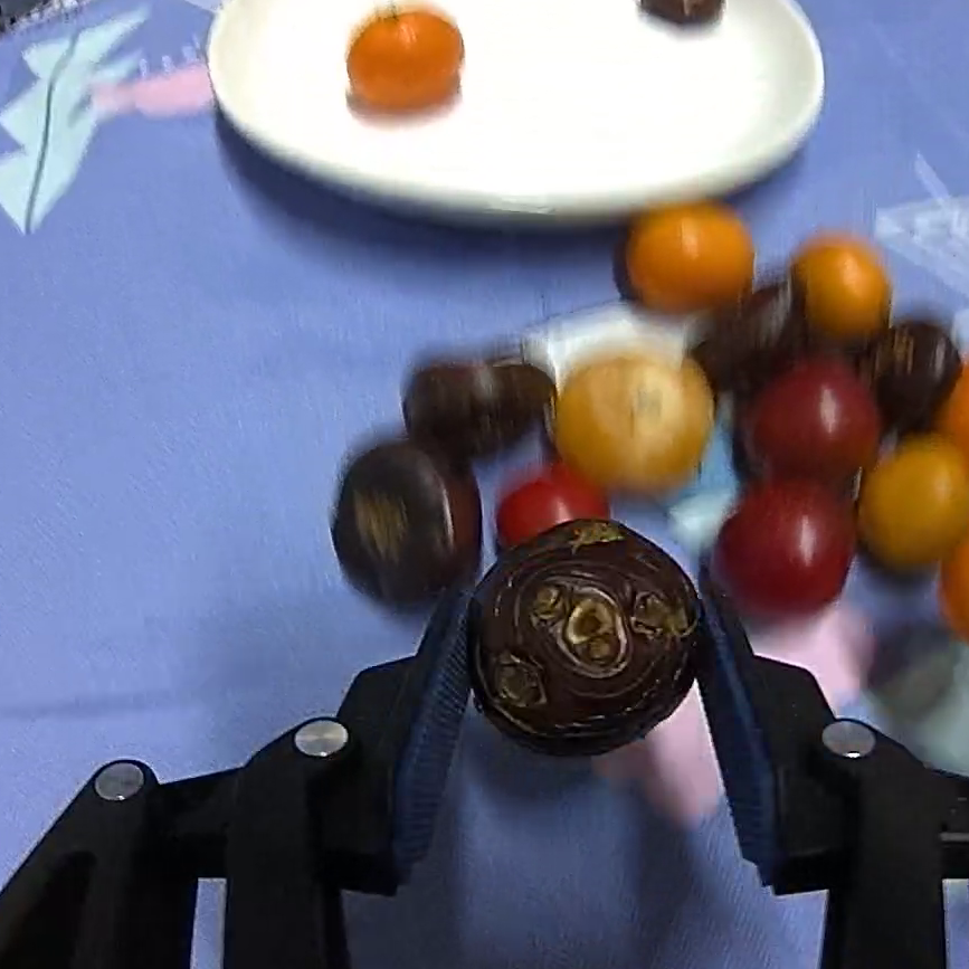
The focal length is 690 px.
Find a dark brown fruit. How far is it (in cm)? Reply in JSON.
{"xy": [588, 615], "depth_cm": 10.4}
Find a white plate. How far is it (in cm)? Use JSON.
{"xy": [588, 111], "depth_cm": 24.9}
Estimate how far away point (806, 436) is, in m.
0.175
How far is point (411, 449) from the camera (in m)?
0.160
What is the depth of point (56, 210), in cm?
21.4
